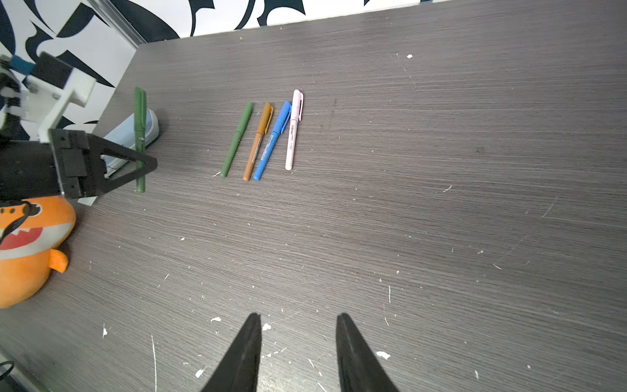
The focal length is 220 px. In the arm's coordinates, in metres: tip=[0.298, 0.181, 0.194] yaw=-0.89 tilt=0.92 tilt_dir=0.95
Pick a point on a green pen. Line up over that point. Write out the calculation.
Green pen: at (245, 119)
Going straight down, the gripper lands at: (354, 310)
Gap right in the picture ≈ -0.169 m
Gap up in the picture ≈ 0.290 m
Picture right, in the arm's axes = (cos(yaw), sin(yaw)) = (cos(-0.89), sin(-0.89)) = (0.629, -0.777)
Picture up, in the arm's axes = (-sin(yaw), cos(yaw)) = (0.777, 0.629)
Move = gap right × picture right + gap up × picture up = -0.169 × (0.629, -0.777) + 0.290 × (0.777, 0.629) = (0.119, 0.314) m
Goal = tip + move = (0.298, 0.181) + (0.119, 0.314) = (0.417, 0.495) m
Distance to move = √(0.119² + 0.314²) = 0.336 m
Lined up already (within 0.02 m)? 0.336 ≥ 0.02, so no
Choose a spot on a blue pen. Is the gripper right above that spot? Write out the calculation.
Blue pen: at (284, 116)
Going straight down, the gripper lands at: (354, 310)
Gap right in the picture ≈ -0.091 m
Gap up in the picture ≈ 0.275 m
Picture right, in the arm's axes = (cos(yaw), sin(yaw)) = (cos(-0.89), sin(-0.89)) = (0.629, -0.777)
Picture up, in the arm's axes = (-sin(yaw), cos(yaw)) = (0.777, 0.629)
Move = gap right × picture right + gap up × picture up = -0.091 × (0.629, -0.777) + 0.275 × (0.777, 0.629) = (0.156, 0.244) m
Goal = tip + move = (0.298, 0.181) + (0.156, 0.244) = (0.454, 0.425) m
Distance to move = √(0.156² + 0.244²) = 0.290 m
Lined up (within 0.02 m)? 0.290 ≥ 0.02, so no
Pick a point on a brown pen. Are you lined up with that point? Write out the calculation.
Brown pen: at (264, 123)
Going straight down, the gripper lands at: (354, 310)
Gap right in the picture ≈ -0.128 m
Gap up in the picture ≈ 0.271 m
Picture right, in the arm's axes = (cos(yaw), sin(yaw)) = (cos(-0.89), sin(-0.89)) = (0.629, -0.777)
Picture up, in the arm's axes = (-sin(yaw), cos(yaw)) = (0.777, 0.629)
Move = gap right × picture right + gap up × picture up = -0.128 × (0.629, -0.777) + 0.271 × (0.777, 0.629) = (0.130, 0.270) m
Goal = tip + move = (0.298, 0.181) + (0.130, 0.270) = (0.428, 0.451) m
Distance to move = √(0.130² + 0.270²) = 0.300 m
Lined up (within 0.02 m)? 0.300 ≥ 0.02, so no
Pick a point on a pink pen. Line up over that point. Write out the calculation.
Pink pen: at (297, 101)
Going straight down, the gripper lands at: (354, 310)
Gap right in the picture ≈ -0.068 m
Gap up in the picture ≈ 0.297 m
Picture right, in the arm's axes = (cos(yaw), sin(yaw)) = (cos(-0.89), sin(-0.89)) = (0.629, -0.777)
Picture up, in the arm's axes = (-sin(yaw), cos(yaw)) = (0.777, 0.629)
Move = gap right × picture right + gap up × picture up = -0.068 × (0.629, -0.777) + 0.297 × (0.777, 0.629) = (0.188, 0.240) m
Goal = tip + move = (0.298, 0.181) + (0.188, 0.240) = (0.486, 0.421) m
Distance to move = √(0.188² + 0.240²) = 0.305 m
Lined up already (within 0.02 m)? 0.305 ≥ 0.02, so no
